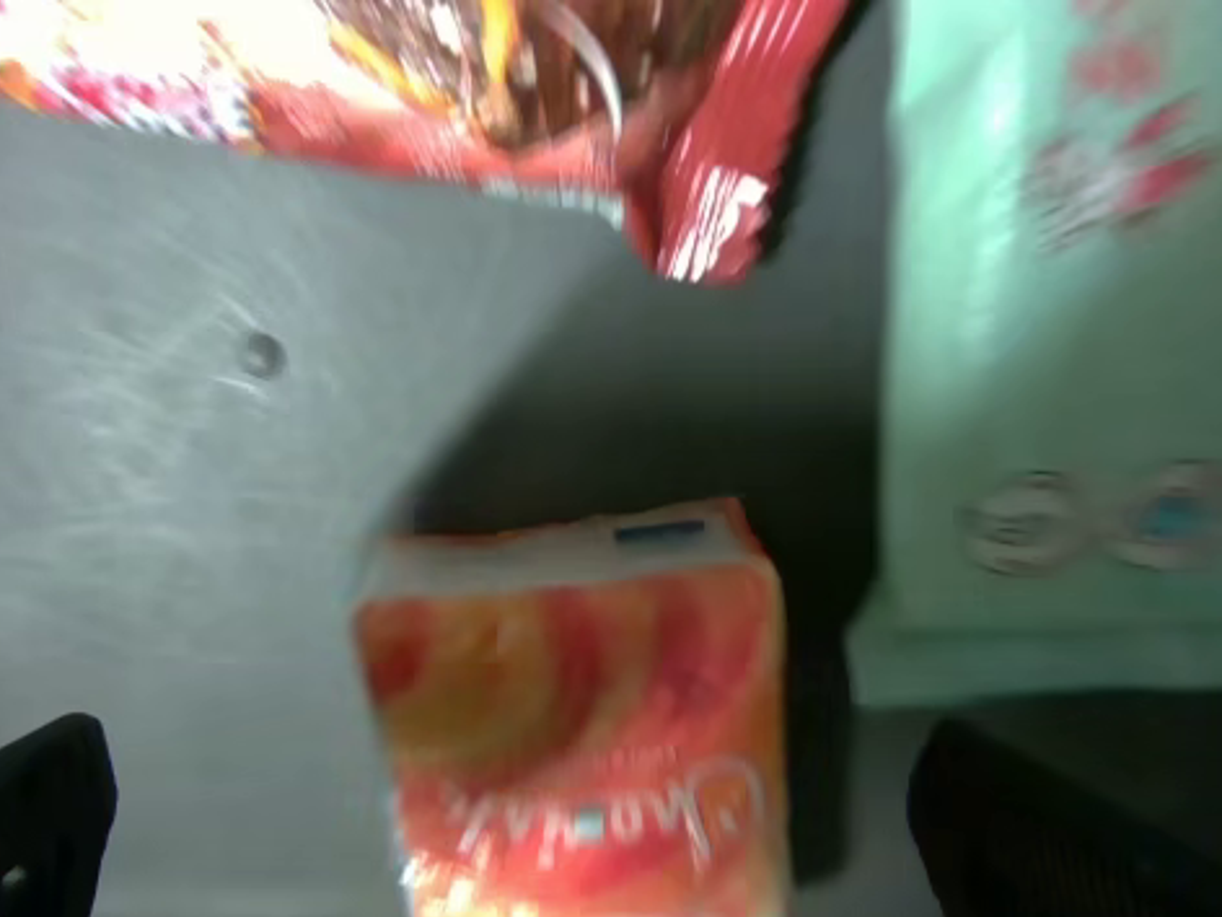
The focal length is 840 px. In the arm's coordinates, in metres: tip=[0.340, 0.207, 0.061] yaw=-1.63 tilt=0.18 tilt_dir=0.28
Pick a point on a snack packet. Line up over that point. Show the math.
Snack packet: pixel (576, 646)
Going straight down, the gripper lands at: (501, 709)
Gap right in the image: about 0.009 m
Gap up in the image: about 0.009 m
Image right, in the arm's axes = (cos(yaw), sin(yaw)) = (cos(-1.63), sin(-1.63)) = (-0.059, -0.998)
Image up, in the arm's axes = (-sin(yaw), cos(yaw)) = (0.998, -0.059)
Move = gap right * image right + gap up * image up = 0.009 * (-0.059, -0.998) + 0.009 * (0.998, -0.059) = (0.008, -0.010) m
Target = tip + move = (0.340, 0.207) + (0.008, -0.010) = (0.348, 0.197) m
Distance to move = sqrt(0.008^2 + (-0.010)^2) = 0.013 m
Lined up already (within 0.02 m)? 0.013 < 0.02, so yes
